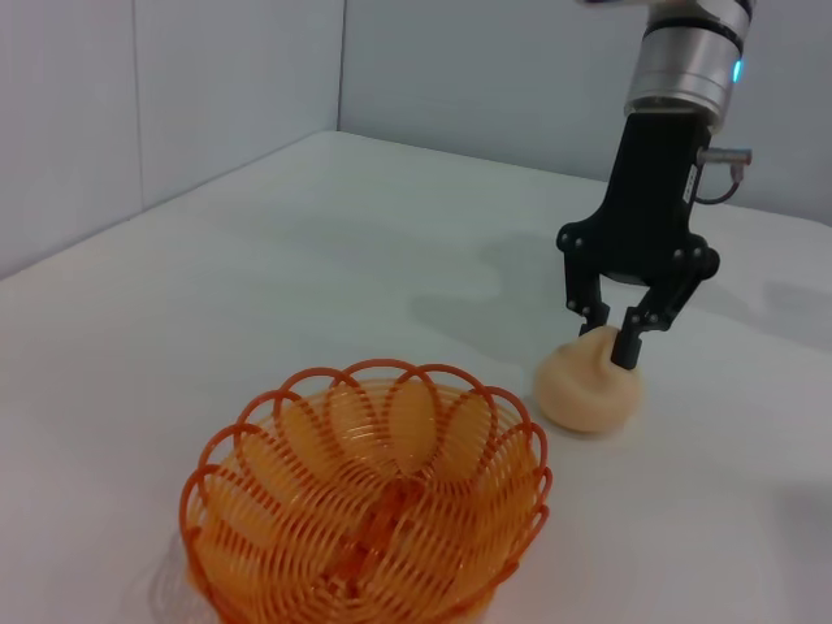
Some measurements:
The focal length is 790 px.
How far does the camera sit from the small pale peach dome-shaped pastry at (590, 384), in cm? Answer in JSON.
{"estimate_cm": 44.3}
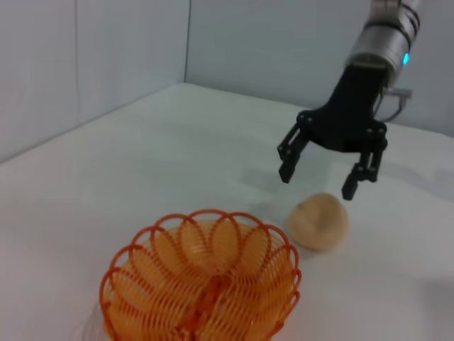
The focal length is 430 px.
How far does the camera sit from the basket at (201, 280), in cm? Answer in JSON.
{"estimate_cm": 38.3}
